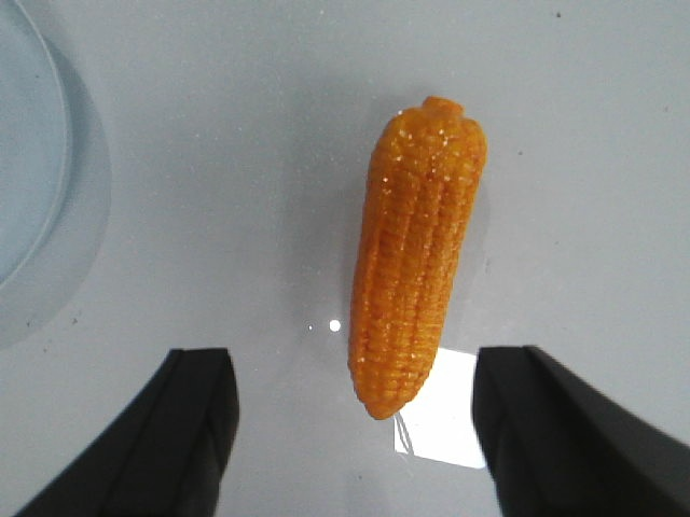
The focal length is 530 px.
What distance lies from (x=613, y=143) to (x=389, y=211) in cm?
11.6

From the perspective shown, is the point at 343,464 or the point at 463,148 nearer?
the point at 463,148

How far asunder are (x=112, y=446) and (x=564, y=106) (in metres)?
0.233

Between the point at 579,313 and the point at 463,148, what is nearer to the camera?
the point at 463,148

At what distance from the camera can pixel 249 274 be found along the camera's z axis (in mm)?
257

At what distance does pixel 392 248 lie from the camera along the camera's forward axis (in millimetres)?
211

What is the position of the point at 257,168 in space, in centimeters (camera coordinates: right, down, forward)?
(-4.0, -3.7, 25.5)

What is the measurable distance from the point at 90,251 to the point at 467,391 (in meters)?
0.194

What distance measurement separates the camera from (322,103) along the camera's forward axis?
0.251 m

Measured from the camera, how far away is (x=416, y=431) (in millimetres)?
256

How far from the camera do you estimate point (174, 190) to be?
25.7 cm

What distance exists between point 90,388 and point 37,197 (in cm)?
9.7

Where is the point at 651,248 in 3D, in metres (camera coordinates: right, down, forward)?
(0.143, 0.001, 0.247)

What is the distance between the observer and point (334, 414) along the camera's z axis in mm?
258

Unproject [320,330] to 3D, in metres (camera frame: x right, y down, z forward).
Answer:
(-0.010, 0.041, 0.257)

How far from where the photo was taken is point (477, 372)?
114 millimetres

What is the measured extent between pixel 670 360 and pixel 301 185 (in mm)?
190

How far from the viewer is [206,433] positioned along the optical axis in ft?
0.298

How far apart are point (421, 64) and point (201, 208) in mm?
124

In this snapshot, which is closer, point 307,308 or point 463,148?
point 463,148

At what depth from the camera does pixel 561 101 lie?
24.6 centimetres
